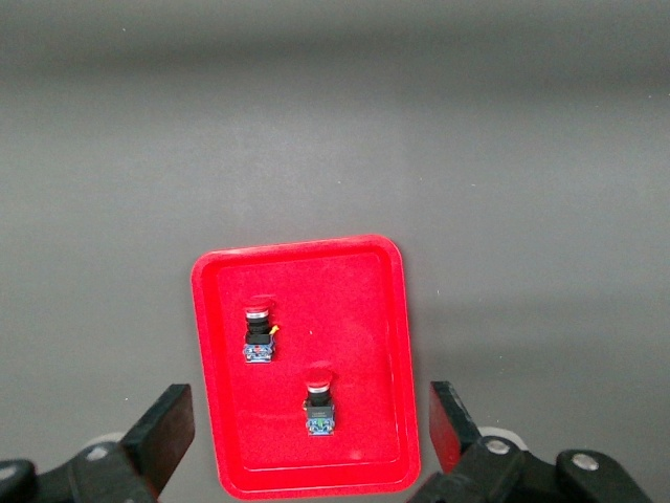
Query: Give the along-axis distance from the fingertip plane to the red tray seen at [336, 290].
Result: Roughly 14.3 inches.
